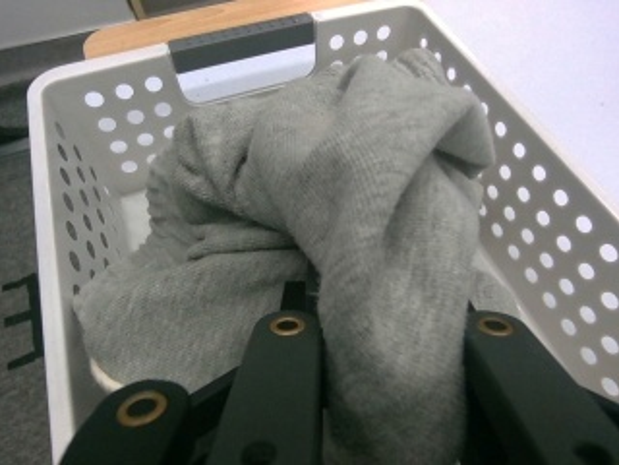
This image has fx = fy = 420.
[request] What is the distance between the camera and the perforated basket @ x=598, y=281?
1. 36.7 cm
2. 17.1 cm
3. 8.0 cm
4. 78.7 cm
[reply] 2. 17.1 cm
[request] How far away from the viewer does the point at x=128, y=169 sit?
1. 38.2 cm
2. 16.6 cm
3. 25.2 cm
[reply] 3. 25.2 cm
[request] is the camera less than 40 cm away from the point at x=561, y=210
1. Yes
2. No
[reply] 1. Yes
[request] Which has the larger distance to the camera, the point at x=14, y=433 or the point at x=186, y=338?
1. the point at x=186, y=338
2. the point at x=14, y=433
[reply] 2. the point at x=14, y=433
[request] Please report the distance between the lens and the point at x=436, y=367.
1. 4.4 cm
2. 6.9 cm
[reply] 2. 6.9 cm
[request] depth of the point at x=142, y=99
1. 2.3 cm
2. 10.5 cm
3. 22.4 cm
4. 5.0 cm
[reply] 3. 22.4 cm
